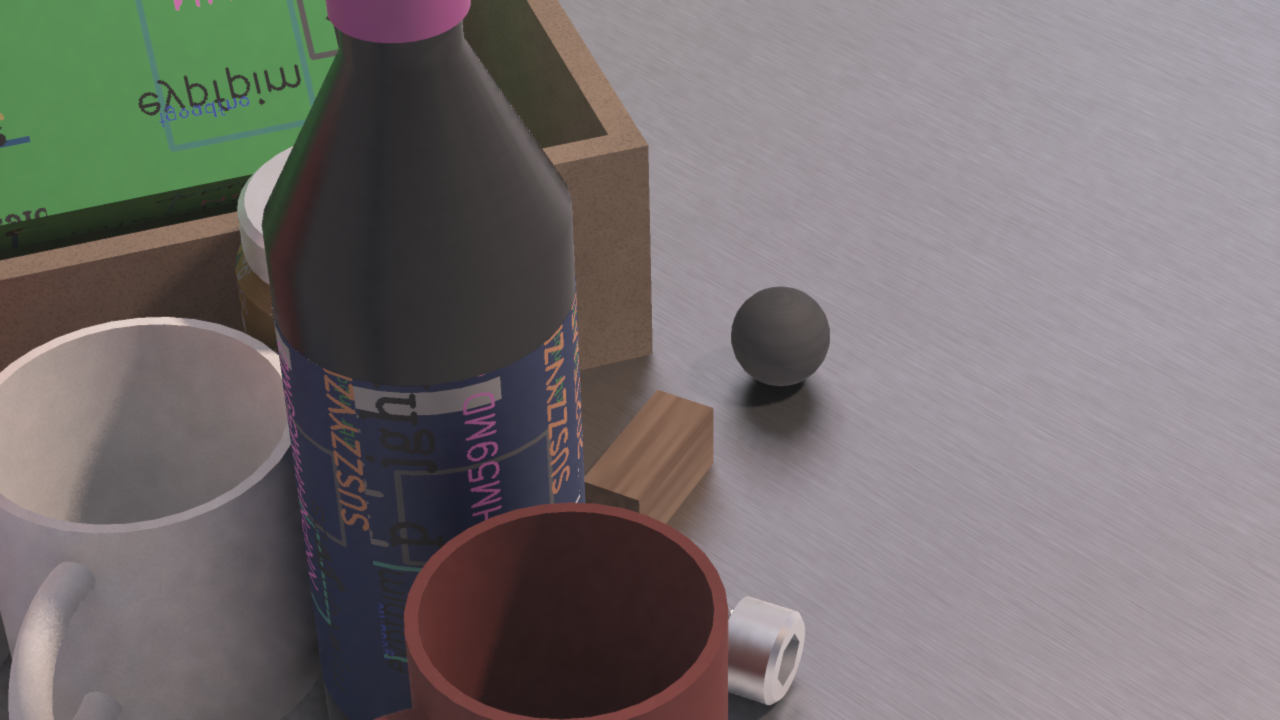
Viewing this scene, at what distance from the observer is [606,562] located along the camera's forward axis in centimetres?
59.0

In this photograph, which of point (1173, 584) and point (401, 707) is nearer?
point (401, 707)

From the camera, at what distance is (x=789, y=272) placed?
31.72 inches

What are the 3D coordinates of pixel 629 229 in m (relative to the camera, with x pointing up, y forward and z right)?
(0.038, 0.744, -0.003)

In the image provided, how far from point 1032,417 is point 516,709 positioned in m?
0.206

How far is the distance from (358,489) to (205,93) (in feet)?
0.715

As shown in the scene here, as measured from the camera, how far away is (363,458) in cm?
57.6

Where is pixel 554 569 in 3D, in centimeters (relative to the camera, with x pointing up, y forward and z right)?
(-4.8, 59.2, -2.0)

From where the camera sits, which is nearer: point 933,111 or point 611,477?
point 611,477

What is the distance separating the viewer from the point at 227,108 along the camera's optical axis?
0.762 m

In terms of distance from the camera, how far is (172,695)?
0.637 metres

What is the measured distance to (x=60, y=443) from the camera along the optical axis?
2.210 ft

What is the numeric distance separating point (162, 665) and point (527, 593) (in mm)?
99

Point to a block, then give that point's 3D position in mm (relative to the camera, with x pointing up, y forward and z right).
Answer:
(655,458), at (-27, 706, 4)

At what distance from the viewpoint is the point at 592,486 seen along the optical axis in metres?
0.699

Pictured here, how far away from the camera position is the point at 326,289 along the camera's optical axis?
1.804ft

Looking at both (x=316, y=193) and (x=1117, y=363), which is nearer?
(x=316, y=193)

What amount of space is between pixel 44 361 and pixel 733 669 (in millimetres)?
191
